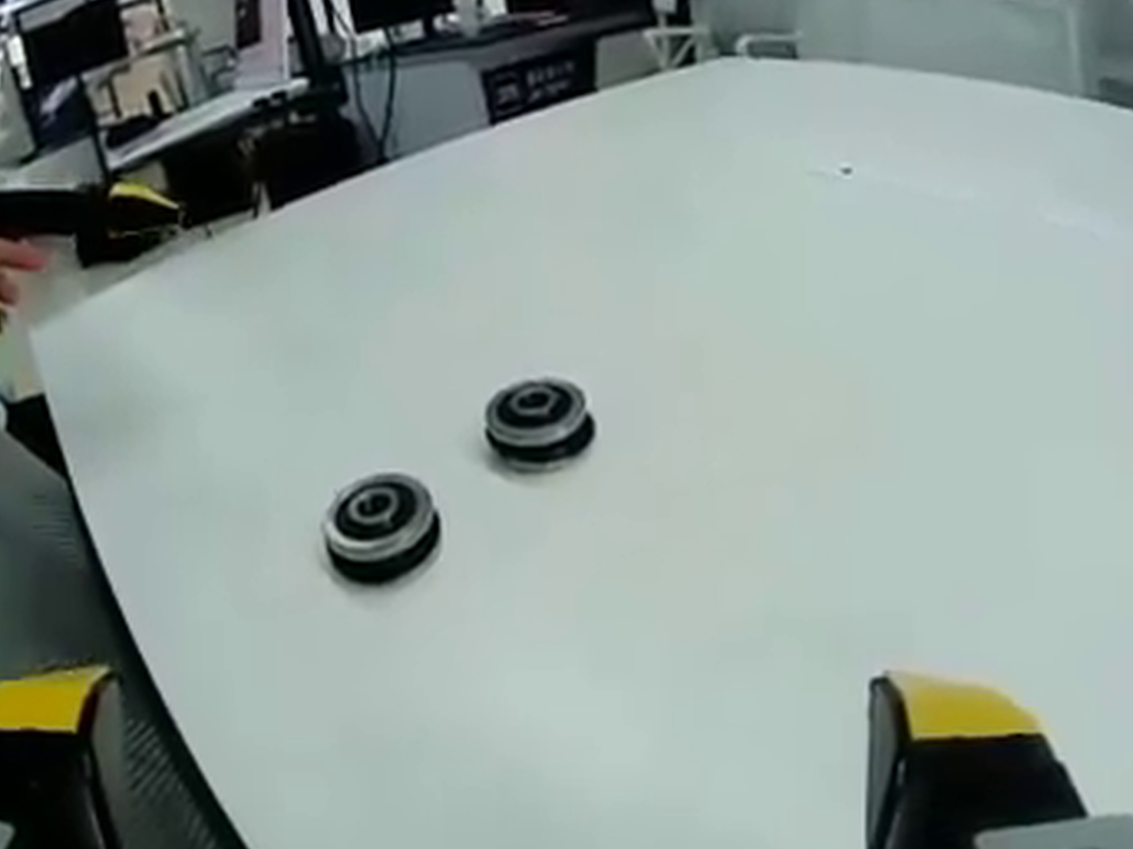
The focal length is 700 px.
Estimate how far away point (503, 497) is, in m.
0.268
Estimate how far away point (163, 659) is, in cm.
22.0
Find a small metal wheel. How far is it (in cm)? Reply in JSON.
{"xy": [381, 520], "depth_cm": 24.0}
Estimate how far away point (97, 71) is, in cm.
315.6
